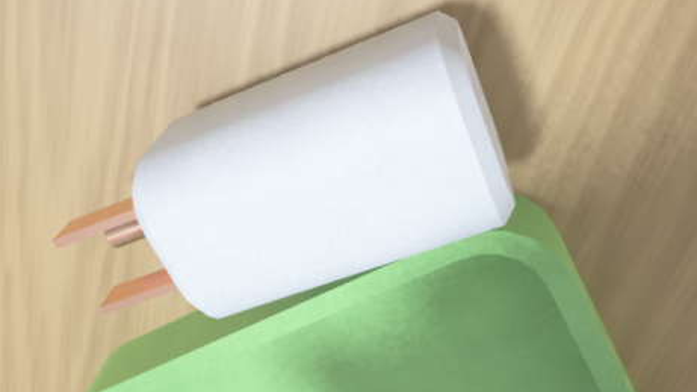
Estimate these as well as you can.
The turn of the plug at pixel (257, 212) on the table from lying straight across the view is 23 deg.
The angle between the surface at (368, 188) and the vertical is 90 deg.
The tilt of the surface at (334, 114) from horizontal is 45 deg.
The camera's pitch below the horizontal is 64 deg.
